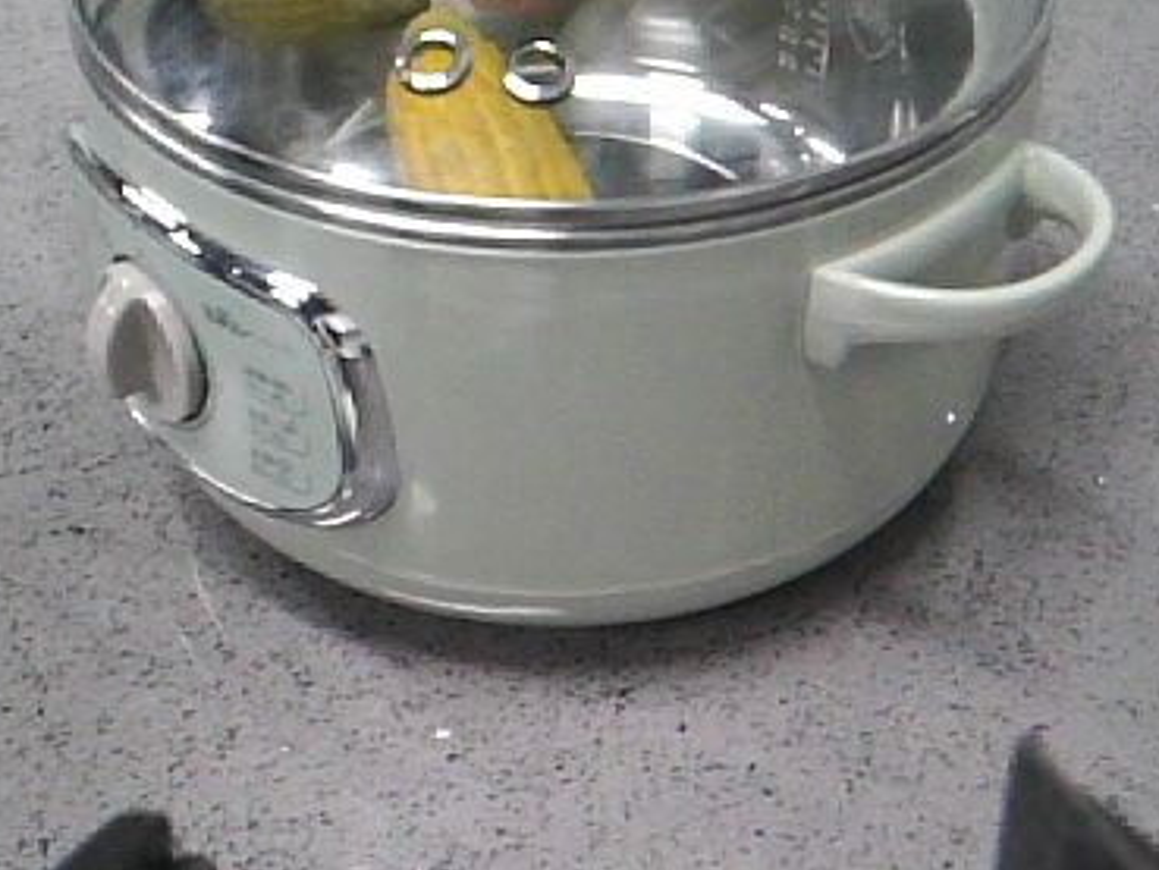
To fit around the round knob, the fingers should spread 3.4 centimeters.
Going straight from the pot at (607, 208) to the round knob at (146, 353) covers 11.9 centimeters.
